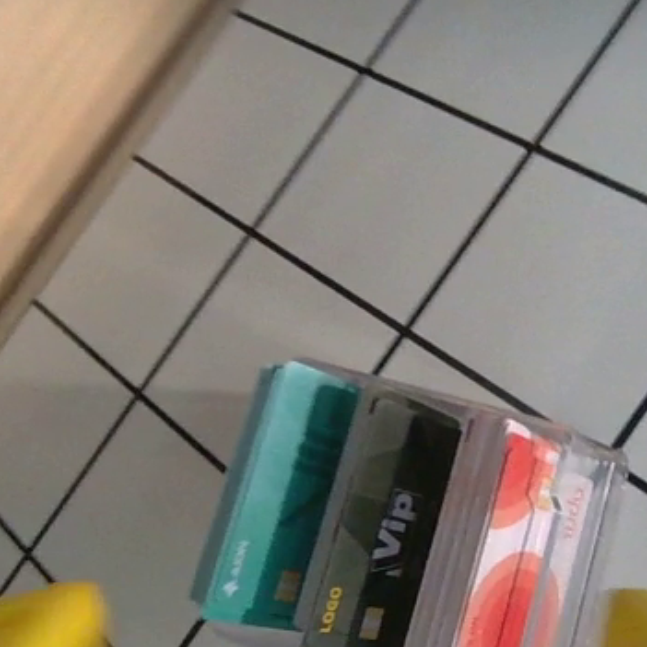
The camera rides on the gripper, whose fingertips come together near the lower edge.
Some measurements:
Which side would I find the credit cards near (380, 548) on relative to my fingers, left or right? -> Should be right.
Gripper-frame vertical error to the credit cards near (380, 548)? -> Shift 9.5 centimeters down.
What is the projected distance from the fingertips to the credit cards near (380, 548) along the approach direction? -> Something like 12.3 centimeters.
